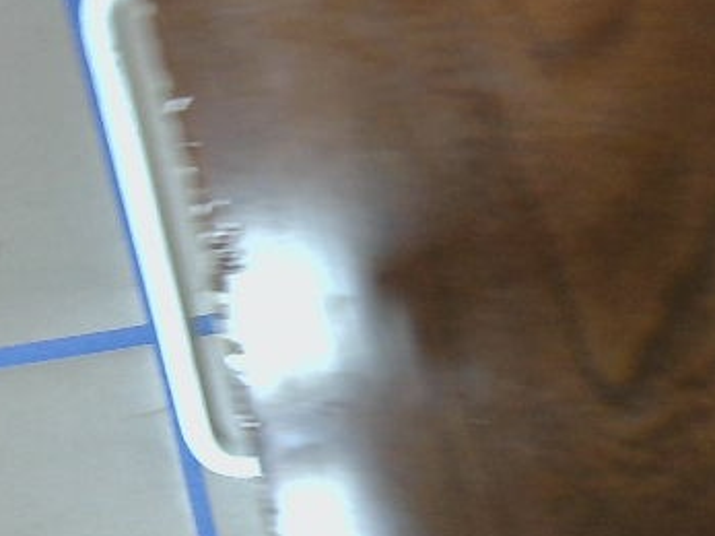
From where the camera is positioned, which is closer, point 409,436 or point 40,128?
point 409,436

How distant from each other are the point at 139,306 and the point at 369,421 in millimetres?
249

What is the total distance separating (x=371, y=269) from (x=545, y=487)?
0.237ft

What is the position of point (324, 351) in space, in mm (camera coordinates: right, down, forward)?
(-8, 21, 245)

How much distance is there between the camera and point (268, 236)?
24.2 cm

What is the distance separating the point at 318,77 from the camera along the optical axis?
0.23 meters

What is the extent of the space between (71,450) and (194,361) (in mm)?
78

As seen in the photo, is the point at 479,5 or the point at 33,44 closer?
the point at 479,5

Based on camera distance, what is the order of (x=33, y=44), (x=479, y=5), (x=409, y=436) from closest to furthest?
1. (x=479, y=5)
2. (x=409, y=436)
3. (x=33, y=44)

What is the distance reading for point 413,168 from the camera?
0.762ft

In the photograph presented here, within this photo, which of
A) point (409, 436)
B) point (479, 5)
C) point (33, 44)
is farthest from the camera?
point (33, 44)

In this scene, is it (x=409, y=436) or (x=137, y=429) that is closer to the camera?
(x=409, y=436)

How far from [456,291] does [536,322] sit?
2.2 centimetres

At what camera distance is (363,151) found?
233 millimetres

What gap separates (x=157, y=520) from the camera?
487mm

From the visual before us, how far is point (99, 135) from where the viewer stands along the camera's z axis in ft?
1.50

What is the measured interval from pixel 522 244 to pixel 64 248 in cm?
29.7

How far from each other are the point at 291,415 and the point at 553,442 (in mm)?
68

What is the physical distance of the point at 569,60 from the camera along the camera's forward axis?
0.733 feet

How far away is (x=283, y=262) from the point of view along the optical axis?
0.796 feet

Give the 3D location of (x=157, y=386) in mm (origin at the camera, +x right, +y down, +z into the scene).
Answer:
(-97, 58, 476)

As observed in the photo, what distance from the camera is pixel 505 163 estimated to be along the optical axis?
0.752 ft

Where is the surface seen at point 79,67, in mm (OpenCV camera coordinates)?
(-127, -92, 454)
